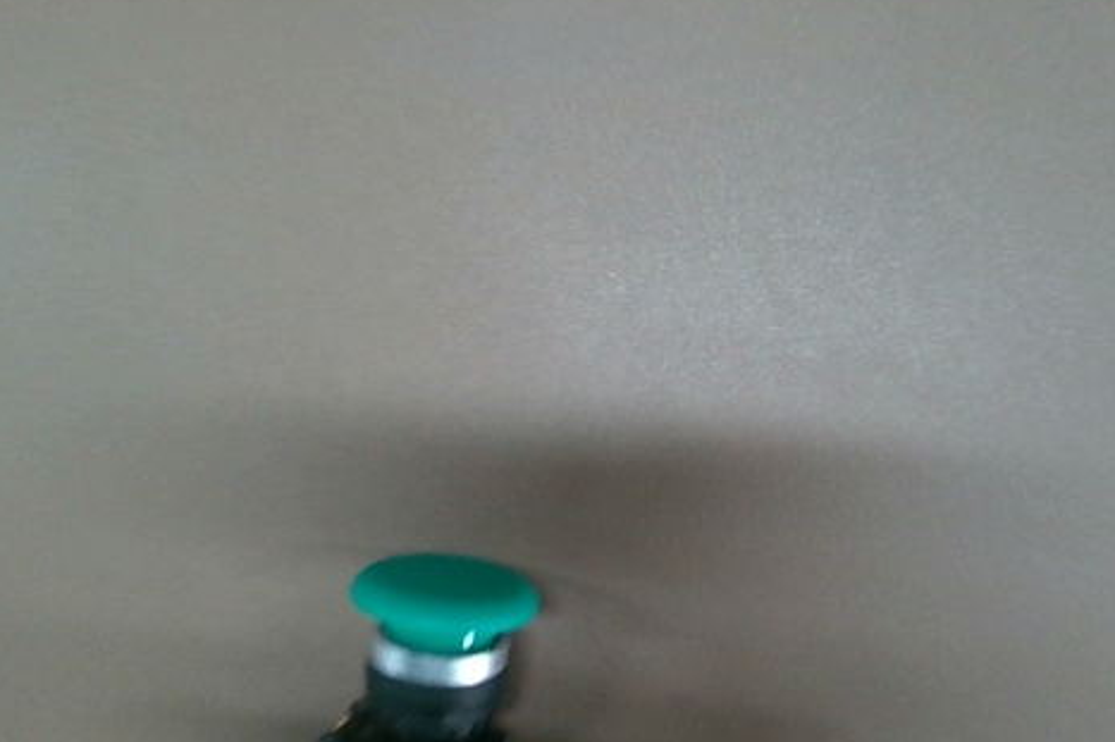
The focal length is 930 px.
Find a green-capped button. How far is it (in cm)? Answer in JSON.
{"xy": [440, 604], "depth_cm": 18.8}
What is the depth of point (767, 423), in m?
0.20
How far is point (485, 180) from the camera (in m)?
0.20
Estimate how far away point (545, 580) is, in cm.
21.2
